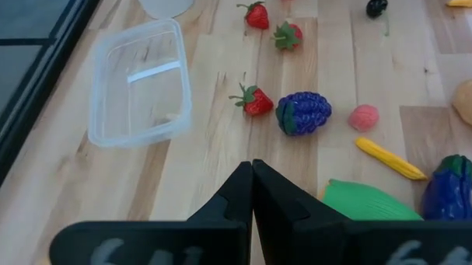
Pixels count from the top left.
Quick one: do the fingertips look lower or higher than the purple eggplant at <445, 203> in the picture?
The fingertips are higher in the picture.

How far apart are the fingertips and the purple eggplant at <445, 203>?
20.2 cm in a straight line.

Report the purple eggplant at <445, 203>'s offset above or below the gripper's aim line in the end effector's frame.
The gripper should go 7.5 cm down.

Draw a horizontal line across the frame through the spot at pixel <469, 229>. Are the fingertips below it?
No.

